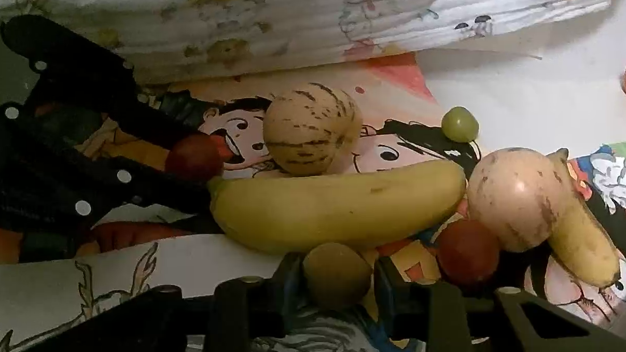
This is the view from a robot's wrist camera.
[request] Depth to the pale round fruit at <515, 199>, please.
[reply] Close to 16.5 cm.
[request] Tell me which of the green grape and the banana is more distant from the lens.
[reply] It's the green grape.
[request] Would you mind estimating how wide the green grape is?
[reply] About 2.8 cm.
[request] Which is nearer to the camera, would you say: the small olive-brown fruit at <336, 273> or the striped tan melon?
[reply] The small olive-brown fruit is in front.
